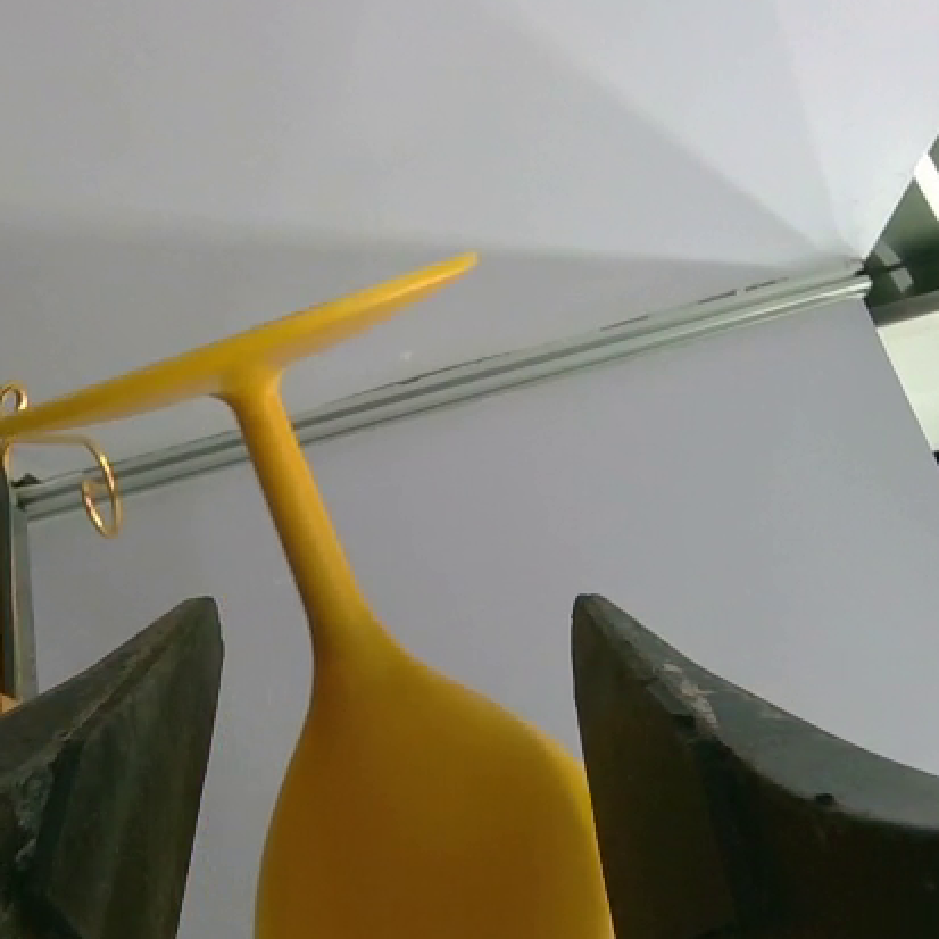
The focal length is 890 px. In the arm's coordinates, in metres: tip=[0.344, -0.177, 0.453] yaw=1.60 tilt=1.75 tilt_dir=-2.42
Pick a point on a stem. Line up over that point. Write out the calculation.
Stem: pixel (337, 615)
Where the gripper would land: left of the image
Error right in the image: about -0.009 m, ignoring height (the point only appears right of the landing spot because of the viewpoint)
Error up in the image: about -0.024 m
Image right, in the arm's axes = (cos(yaw), sin(yaw)) = (cos(1.60), sin(1.60)) = (-0.029, 1.000)
Image up, in the arm's axes = (-sin(yaw), cos(yaw)) = (-1.000, -0.029)
Move = error right * image right + error up * image up = -0.009 * (-0.029, 1.000) + (-0.024) * (-1.000, -0.029) = (0.024, -0.008) m
New position = tip + move = (0.344, -0.177) + (0.024, -0.008) = (0.368, -0.185) m
Length of the move = sqrt(0.024^2 + (-0.008)^2) = 0.025 m
Already lined up (within 0.02 m)? 0.025 >= 0.02, so no
